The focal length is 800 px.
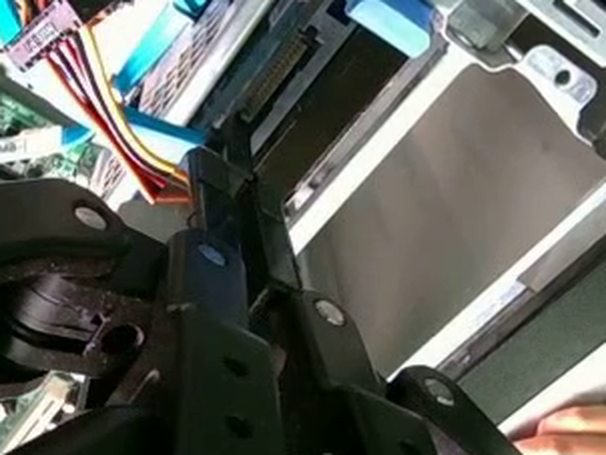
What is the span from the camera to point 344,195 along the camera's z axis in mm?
182

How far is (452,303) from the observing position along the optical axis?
8.60 inches

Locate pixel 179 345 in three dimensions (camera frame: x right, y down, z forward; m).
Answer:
(-0.014, 0.014, 0.092)

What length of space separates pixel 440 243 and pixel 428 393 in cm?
12.8

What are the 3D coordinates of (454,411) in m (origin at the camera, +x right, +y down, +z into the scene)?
(0.022, 0.028, 0.122)

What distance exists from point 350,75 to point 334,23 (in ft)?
0.037

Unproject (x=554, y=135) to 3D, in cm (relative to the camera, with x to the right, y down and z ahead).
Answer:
(6.2, -2.3, 21.4)

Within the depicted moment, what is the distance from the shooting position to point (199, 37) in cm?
20.6

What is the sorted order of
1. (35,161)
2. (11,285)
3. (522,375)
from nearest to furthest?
(11,285), (522,375), (35,161)

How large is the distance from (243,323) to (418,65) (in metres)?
0.082

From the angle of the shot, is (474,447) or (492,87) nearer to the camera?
(474,447)

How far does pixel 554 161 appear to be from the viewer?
0.204 m

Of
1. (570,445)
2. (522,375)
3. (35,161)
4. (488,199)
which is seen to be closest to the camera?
(522,375)

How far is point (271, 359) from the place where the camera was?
0.099 meters

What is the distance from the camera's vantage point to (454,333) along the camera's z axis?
190mm

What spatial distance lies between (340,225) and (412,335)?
0.101 meters

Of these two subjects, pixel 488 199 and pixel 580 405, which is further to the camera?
pixel 580 405

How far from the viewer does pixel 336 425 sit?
0.102 meters

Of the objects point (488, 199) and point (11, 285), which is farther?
point (488, 199)

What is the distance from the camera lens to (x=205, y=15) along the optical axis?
21.3 cm

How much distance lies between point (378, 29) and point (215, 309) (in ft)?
0.238

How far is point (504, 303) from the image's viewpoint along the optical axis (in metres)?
0.186

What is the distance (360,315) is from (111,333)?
0.165 m
